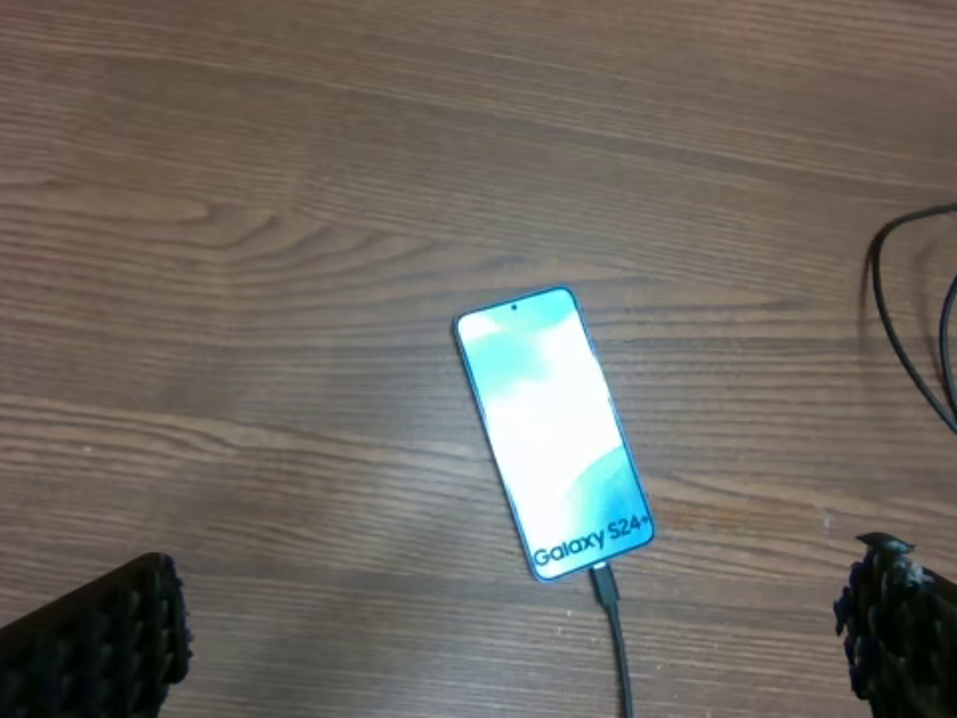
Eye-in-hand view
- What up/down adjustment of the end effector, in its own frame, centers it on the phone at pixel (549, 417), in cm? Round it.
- Down by 12 centimeters.
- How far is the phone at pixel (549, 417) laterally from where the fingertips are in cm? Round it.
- Right by 3 centimeters.
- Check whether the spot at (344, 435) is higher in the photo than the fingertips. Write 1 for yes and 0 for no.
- 1.
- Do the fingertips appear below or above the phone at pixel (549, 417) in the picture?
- Below.
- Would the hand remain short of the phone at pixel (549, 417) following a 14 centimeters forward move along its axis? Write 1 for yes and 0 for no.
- 1
